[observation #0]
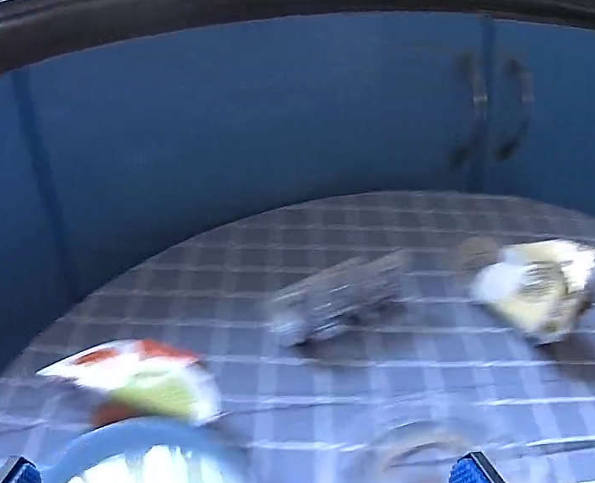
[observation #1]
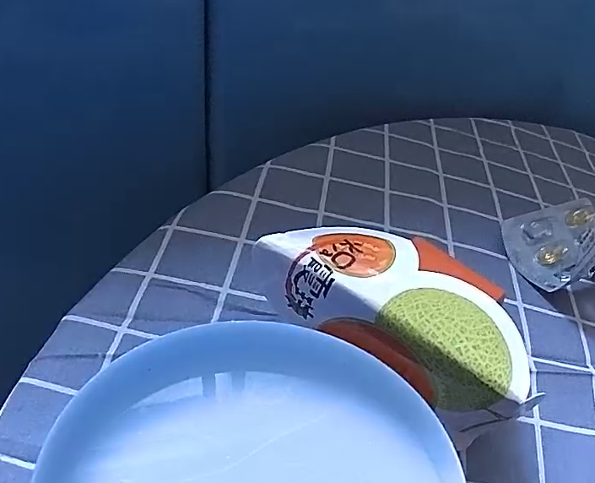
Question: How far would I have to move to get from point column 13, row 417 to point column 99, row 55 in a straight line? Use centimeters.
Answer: Approx. 16 centimetres

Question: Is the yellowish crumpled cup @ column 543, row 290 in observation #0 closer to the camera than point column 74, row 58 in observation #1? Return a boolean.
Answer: False

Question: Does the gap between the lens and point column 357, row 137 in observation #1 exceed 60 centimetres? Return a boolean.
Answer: False

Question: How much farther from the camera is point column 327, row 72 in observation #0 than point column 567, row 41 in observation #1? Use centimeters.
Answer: 7 centimetres

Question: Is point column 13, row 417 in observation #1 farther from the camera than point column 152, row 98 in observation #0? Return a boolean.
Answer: False

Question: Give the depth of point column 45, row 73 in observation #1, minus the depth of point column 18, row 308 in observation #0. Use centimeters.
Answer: -12 centimetres

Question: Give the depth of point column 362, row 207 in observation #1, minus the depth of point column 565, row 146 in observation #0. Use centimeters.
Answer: -32 centimetres

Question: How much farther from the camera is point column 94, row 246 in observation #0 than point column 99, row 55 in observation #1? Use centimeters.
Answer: 12 centimetres

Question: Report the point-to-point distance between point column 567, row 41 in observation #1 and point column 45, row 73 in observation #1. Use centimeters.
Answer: Approx. 31 centimetres

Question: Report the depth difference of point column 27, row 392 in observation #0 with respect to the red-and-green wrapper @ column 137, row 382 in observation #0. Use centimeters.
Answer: Approx. 4 centimetres

